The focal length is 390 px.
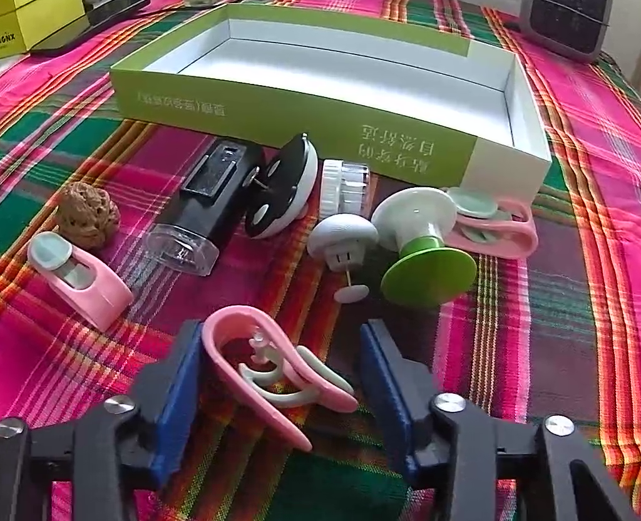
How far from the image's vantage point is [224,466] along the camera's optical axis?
10.1cm

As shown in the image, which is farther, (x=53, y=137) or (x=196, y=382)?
(x=53, y=137)

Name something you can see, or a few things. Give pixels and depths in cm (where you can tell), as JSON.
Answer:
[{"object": "small heater", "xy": [563, 3], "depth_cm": 31.7}, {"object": "white mushroom", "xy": [341, 239], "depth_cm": 13.3}, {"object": "open green-and-white box", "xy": [326, 106], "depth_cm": 16.5}, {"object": "green-and-white stand", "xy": [419, 239]}, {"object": "pink clip holder", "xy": [263, 369], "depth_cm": 11.6}]

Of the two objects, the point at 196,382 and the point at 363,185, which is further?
the point at 363,185

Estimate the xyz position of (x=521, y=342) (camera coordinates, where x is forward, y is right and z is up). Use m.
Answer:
(0.133, 0.078, -0.033)

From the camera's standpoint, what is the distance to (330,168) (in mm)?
145

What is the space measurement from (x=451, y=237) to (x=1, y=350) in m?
0.19

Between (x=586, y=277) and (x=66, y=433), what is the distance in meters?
0.20

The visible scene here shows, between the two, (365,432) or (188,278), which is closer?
(365,432)

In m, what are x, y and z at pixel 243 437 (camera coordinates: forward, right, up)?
(0.107, -0.022, -0.054)

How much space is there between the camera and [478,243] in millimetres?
154

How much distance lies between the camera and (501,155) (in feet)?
0.50

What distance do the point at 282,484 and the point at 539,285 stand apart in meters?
0.13

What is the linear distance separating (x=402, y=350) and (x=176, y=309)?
8.2cm

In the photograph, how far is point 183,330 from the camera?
0.345ft

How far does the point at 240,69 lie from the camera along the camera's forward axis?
25.1 cm

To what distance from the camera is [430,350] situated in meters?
0.13

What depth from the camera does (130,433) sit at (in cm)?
6.8
